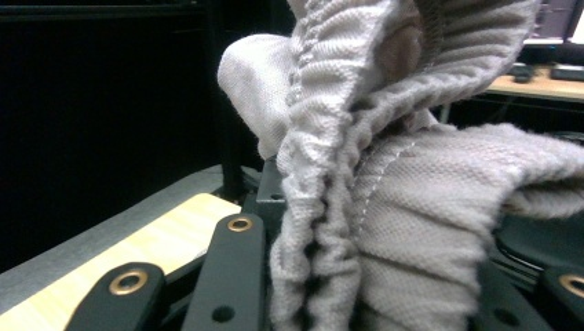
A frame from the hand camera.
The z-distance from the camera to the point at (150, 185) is 129.2 centimetres.
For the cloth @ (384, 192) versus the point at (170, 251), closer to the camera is the cloth @ (384, 192).
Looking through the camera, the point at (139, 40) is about 112.1 centimetres away.
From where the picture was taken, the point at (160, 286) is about 6.4 centimetres away.
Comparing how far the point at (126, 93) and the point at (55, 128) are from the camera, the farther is the point at (126, 93).
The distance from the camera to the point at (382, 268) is 6.4 centimetres.
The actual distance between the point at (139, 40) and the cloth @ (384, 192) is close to 130.0 centimetres.
